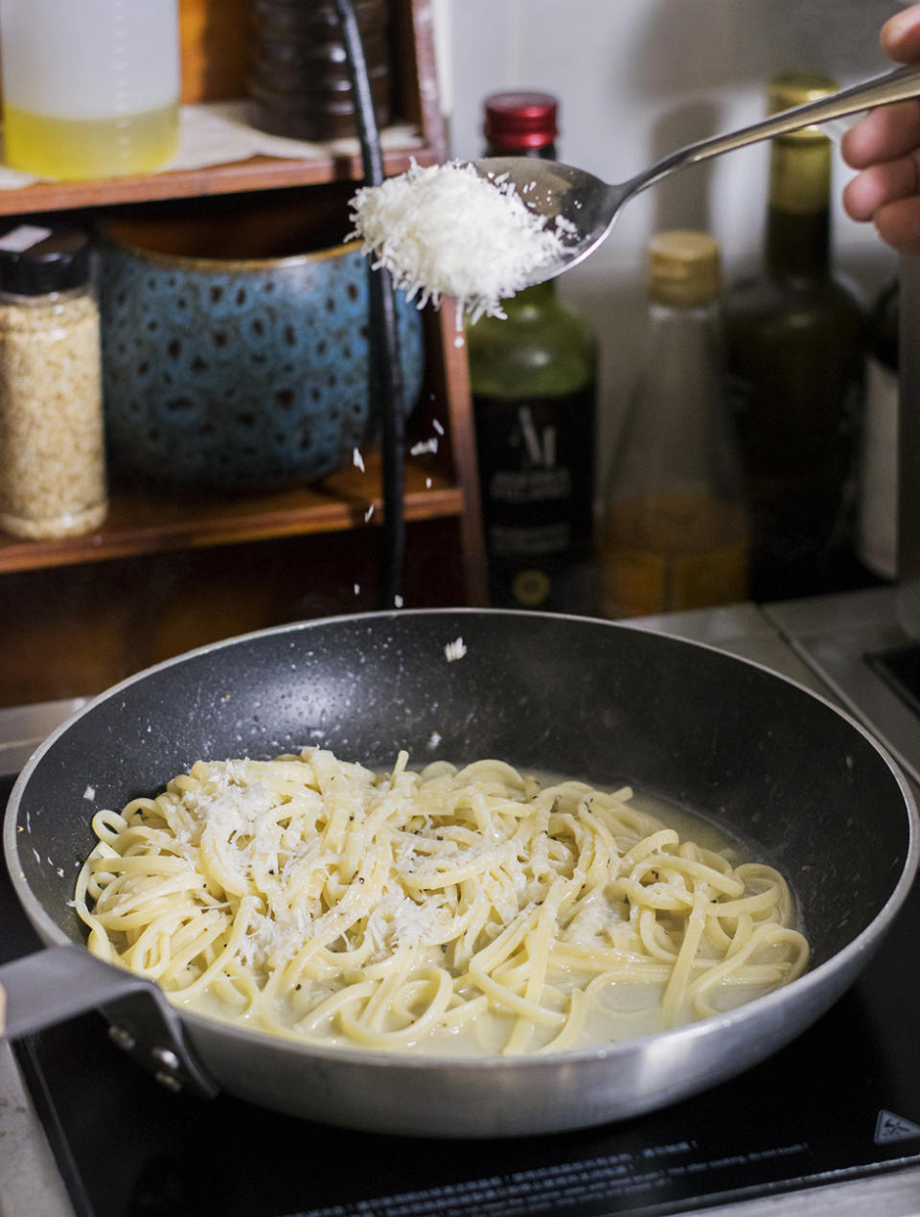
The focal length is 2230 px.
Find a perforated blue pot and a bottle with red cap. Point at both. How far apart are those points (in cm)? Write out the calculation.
Perforated blue pot: pixel (241, 364), depth: about 96.5 cm
Bottle with red cap: pixel (533, 412), depth: about 103.0 cm
Gap in the image plane: about 12.9 cm
Depth gap = 103.0 - 96.5 = 6.5 cm
Straight-line distance = sqrt(gap in the image plane^2 + depth gap^2) = sqrt(12.9^2 + 6.5^2) = 14.4 cm
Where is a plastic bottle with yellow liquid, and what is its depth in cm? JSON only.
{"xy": [676, 453], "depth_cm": 109.3}
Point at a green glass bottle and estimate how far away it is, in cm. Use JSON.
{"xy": [797, 374], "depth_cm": 109.0}
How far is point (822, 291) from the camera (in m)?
1.074
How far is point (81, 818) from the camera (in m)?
0.855
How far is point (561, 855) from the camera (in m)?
0.860
